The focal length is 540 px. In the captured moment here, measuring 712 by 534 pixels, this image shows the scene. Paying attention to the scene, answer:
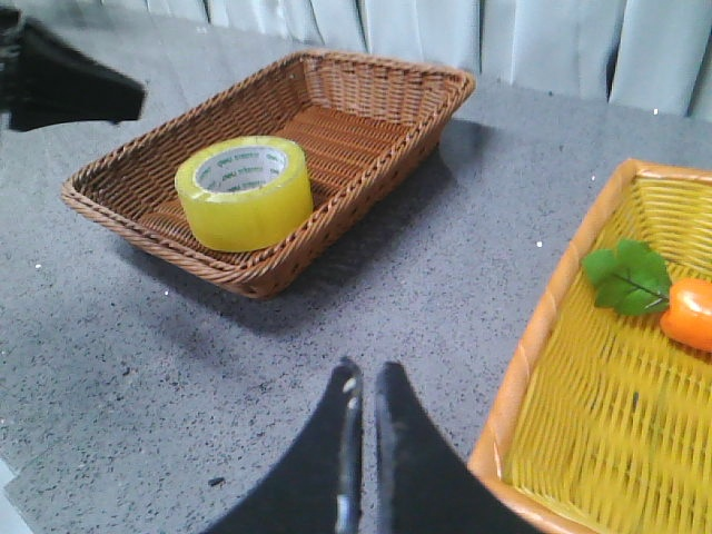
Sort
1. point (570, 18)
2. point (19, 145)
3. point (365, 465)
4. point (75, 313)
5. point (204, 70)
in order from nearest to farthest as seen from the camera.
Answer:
point (365, 465) < point (75, 313) < point (570, 18) < point (19, 145) < point (204, 70)

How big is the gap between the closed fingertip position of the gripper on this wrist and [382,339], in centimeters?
26.8

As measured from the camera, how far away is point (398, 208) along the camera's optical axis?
0.497 metres

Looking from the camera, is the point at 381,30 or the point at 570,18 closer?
the point at 570,18

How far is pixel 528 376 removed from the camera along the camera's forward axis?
27.5cm

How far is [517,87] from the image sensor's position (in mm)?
652

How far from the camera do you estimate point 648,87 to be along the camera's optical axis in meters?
0.566

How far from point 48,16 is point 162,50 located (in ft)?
1.455

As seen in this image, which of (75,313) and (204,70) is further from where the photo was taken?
(204,70)

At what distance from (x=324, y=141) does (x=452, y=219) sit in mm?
183

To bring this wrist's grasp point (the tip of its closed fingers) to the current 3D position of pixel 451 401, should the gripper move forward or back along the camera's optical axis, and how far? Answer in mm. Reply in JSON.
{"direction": "forward", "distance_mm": 222}

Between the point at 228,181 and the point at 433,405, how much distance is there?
11.08 inches

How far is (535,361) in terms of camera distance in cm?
28.2

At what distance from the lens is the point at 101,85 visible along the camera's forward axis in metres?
0.318

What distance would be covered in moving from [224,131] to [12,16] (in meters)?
0.277

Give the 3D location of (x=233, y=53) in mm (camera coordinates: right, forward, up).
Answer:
(-198, 851, 313)

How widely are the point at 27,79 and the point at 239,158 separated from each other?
0.704 feet

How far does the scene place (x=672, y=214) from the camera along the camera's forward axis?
1.272ft

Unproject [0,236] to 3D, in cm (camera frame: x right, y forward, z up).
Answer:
(-35.4, 54.1, 1.9)

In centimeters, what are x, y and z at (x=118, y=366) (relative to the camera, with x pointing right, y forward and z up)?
(-17.4, 39.4, -8.0)

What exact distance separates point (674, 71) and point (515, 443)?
0.460 metres

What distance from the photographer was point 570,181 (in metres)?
0.501

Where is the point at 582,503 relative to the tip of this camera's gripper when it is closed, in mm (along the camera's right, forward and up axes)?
(109, 155, -91)

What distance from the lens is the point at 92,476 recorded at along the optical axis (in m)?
0.330

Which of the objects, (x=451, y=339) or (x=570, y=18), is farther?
(x=570, y=18)

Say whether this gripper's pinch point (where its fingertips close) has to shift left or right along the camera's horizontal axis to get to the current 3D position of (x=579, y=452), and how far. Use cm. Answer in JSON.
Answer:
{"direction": "right", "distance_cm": 11.4}

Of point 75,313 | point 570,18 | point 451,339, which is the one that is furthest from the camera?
point 570,18
